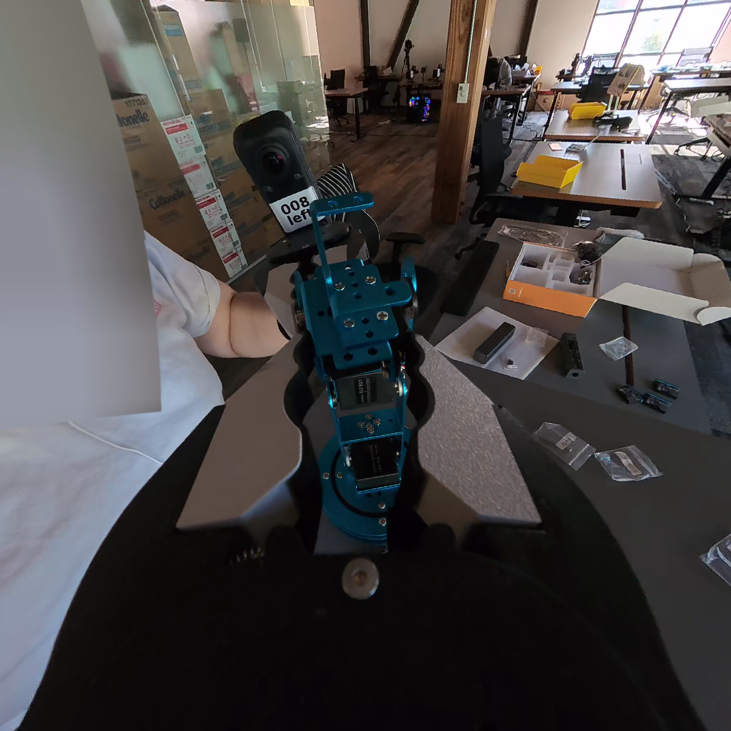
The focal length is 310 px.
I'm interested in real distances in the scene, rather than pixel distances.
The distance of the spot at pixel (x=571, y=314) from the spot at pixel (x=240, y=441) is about 130.0 centimetres.
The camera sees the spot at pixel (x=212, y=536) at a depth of 6.0 centimetres.
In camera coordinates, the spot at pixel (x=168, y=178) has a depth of 213.1 centimetres.
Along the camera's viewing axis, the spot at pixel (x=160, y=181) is 209.4 centimetres out.
